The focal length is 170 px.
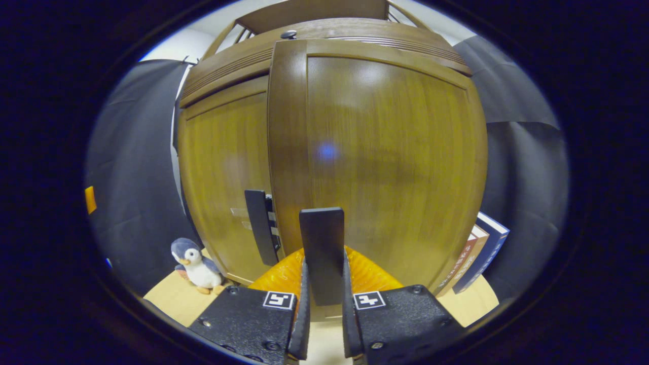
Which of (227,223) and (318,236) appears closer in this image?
(318,236)

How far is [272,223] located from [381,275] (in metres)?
0.167

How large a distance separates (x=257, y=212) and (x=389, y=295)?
0.189 m

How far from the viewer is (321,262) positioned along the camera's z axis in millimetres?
115

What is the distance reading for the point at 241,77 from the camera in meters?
0.178

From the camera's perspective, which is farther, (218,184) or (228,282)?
(228,282)

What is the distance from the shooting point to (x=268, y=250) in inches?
8.76

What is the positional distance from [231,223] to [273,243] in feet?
0.341

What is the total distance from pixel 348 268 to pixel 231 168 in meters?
0.226

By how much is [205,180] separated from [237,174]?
0.087 m

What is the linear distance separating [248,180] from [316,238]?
164mm

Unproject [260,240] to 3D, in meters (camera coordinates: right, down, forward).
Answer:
(-0.097, 0.092, 0.219)

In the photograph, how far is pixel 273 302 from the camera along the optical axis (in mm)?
59

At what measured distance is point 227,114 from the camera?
0.203 m

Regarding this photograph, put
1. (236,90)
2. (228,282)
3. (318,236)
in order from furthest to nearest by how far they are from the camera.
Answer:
(228,282) → (236,90) → (318,236)

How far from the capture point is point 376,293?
67mm

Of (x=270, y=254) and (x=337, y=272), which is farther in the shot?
(x=270, y=254)

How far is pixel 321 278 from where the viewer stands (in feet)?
0.383

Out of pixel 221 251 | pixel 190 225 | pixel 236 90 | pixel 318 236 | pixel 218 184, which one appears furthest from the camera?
pixel 190 225

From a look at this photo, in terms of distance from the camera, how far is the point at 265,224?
20.8 centimetres

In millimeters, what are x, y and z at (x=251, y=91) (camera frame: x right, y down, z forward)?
(-110, -161, 188)

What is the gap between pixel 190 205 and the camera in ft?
0.868

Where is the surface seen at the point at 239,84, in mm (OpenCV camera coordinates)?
(-139, -185, 187)
